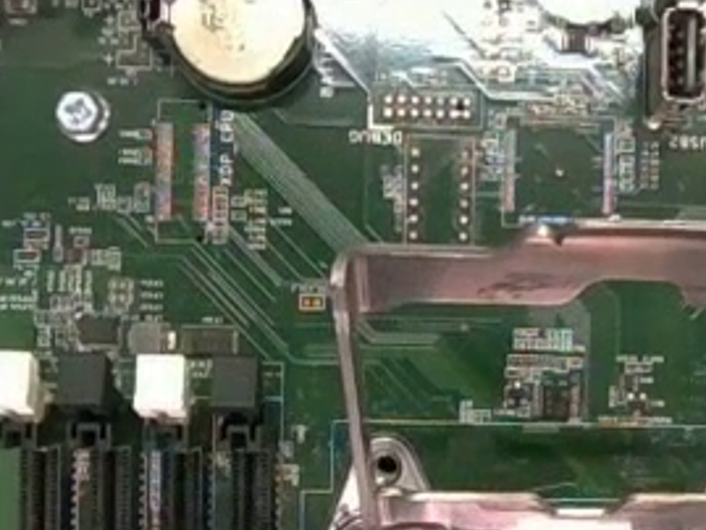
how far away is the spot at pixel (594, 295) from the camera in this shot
16.1 cm
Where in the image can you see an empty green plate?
This image doesn't seem to have an empty green plate in it.
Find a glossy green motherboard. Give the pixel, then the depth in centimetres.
(544, 184), 16.0 cm
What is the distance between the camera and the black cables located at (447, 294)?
No black cables in view, so I can't say.
